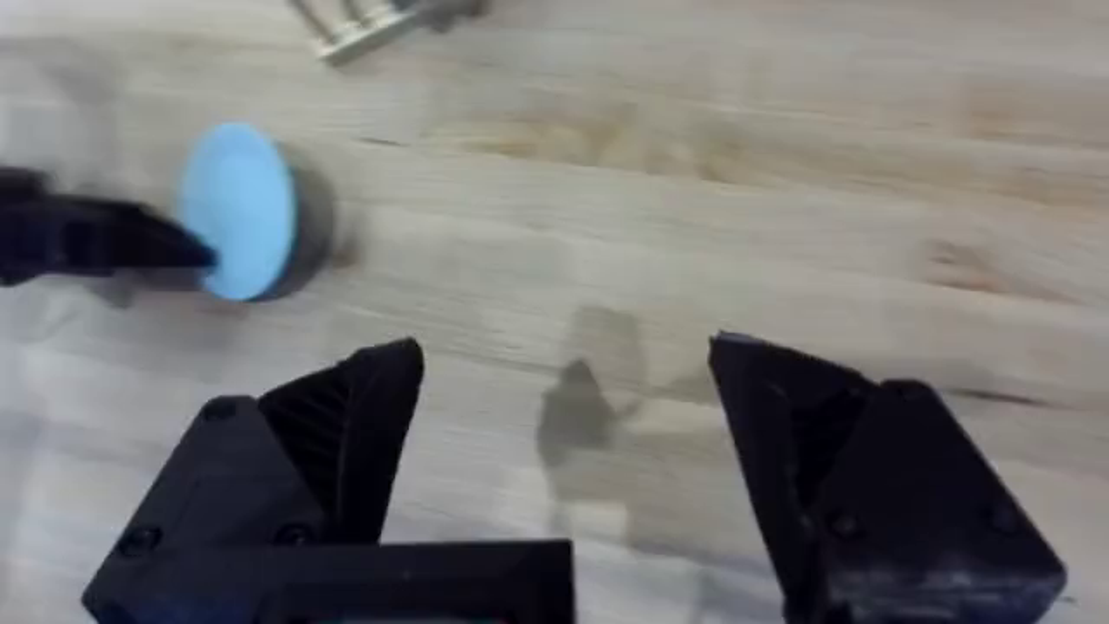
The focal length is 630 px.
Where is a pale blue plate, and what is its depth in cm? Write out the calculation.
Position in the image: (236, 200)
Edge pixels: (237, 123), (237, 299)
Span in pixels = 299 - 123 = 176 px
Real span ≈ 11.3 cm
Distance from the camera = focal length * real span / span in pixels = 630 * 11.3 / 176 = 40.4 cm
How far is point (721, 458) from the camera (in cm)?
36.8
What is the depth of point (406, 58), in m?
0.44
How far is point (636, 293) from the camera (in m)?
0.39
